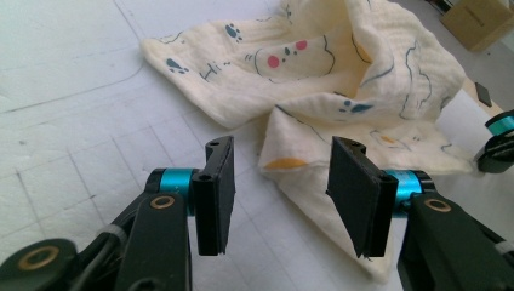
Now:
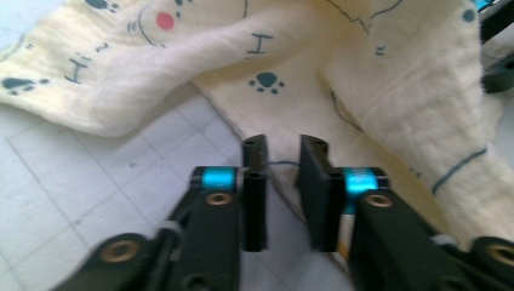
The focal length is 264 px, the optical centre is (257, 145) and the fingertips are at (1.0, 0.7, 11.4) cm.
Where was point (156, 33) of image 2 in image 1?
[264, 67]
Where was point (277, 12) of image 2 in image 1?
[347, 76]
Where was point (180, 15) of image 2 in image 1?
[284, 61]
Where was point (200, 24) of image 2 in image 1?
[295, 71]
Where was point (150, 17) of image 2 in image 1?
[264, 56]
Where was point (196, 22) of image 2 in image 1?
[293, 68]
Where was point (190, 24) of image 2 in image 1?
[289, 69]
